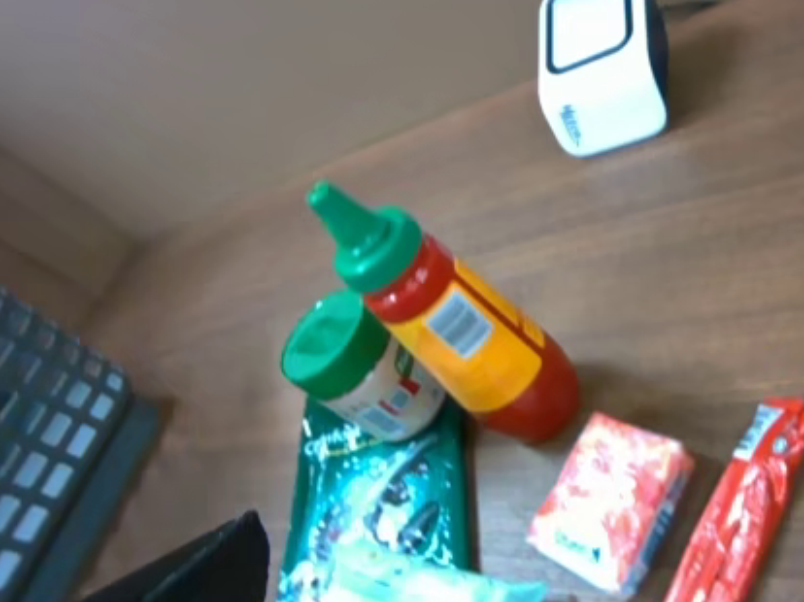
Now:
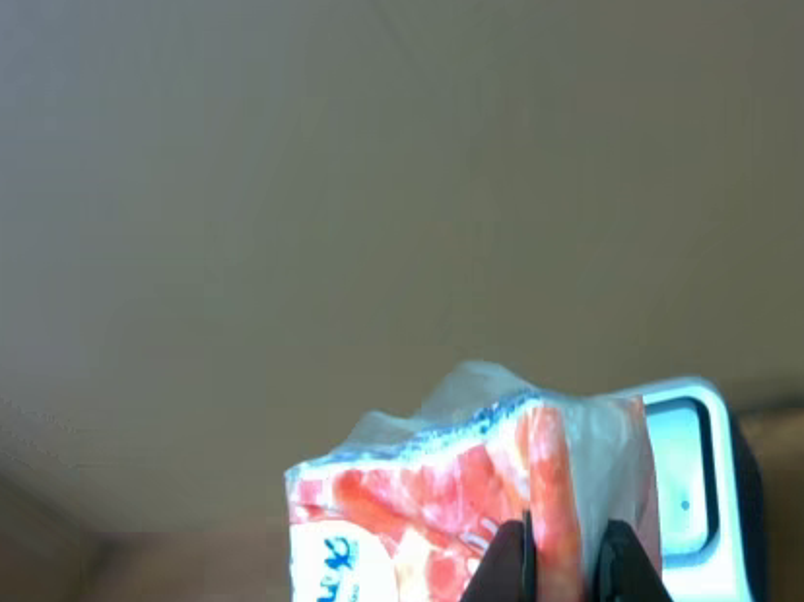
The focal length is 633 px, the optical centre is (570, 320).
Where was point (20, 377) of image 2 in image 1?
[51, 46]
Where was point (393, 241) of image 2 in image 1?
out of view
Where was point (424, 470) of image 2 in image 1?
out of view
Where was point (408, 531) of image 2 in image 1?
out of view
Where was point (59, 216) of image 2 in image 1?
out of view
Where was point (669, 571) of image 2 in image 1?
[599, 63]
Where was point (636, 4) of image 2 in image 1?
out of view
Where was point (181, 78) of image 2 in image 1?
out of view
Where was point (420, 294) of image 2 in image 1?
out of view
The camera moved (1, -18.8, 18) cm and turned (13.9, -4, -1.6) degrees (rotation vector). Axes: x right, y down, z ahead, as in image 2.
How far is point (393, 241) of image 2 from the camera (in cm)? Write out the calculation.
Same point in image 1: out of view, so can't triangulate
Depth by eye ~ 37.6 cm
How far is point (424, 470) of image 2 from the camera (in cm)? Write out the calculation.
Same point in image 1: out of view, so can't triangulate
Depth by eye ~ 10.1 cm
